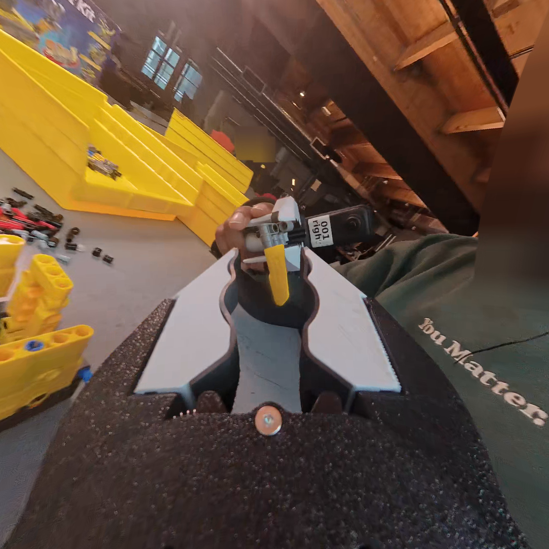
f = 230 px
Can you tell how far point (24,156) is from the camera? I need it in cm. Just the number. 27.1
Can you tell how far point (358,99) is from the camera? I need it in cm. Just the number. 351.7
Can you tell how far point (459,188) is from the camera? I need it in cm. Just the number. 393.8
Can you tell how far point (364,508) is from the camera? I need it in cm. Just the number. 4.0
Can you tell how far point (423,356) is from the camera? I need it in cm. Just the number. 7.1
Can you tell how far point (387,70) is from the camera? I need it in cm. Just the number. 315.7
